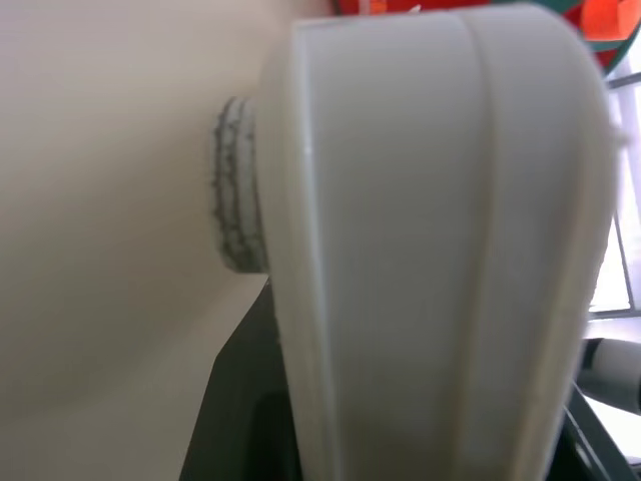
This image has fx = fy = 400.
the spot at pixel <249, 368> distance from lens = 2.5 in.
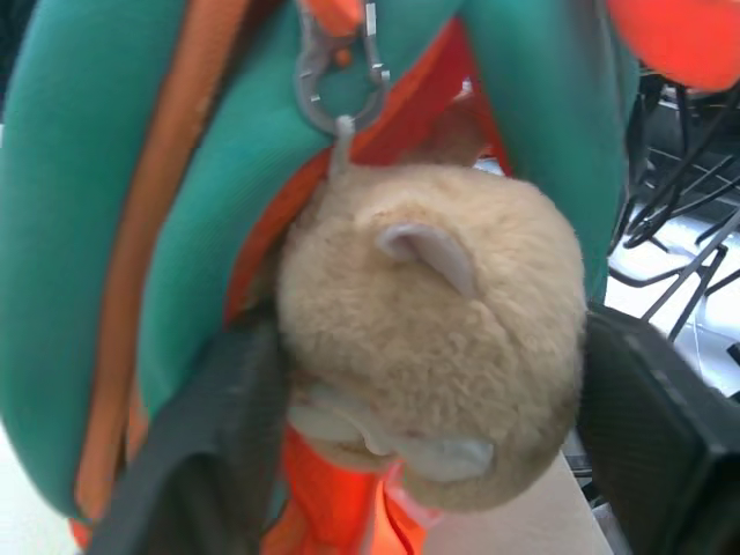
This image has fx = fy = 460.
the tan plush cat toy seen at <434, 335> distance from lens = 2.8 in.
